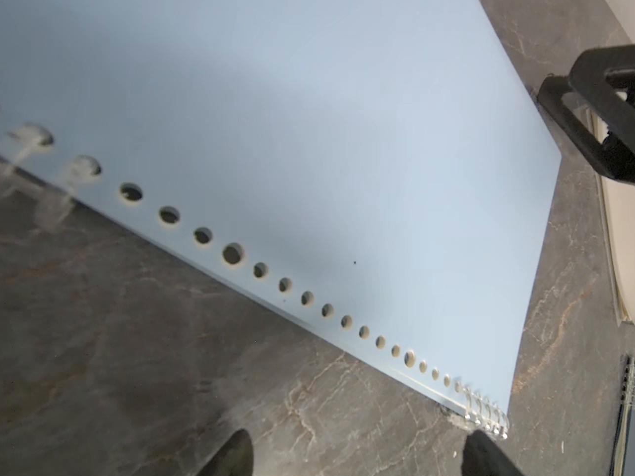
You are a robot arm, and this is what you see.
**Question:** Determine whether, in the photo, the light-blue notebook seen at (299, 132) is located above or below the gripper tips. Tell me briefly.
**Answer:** In the photo, the light-blue notebook seen at (299, 132) is above the gripper tips.

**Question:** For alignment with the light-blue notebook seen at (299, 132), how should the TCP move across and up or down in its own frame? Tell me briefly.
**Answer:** Move 0.8 in to the left and 2.8 in up.

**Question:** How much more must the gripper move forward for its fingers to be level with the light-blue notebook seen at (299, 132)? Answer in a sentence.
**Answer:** Along where the gripper points, the separation between its tips and the light-blue notebook is 2.2 in.

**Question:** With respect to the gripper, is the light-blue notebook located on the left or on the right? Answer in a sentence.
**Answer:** Relative to the gripper, the light-blue notebook is on the left.

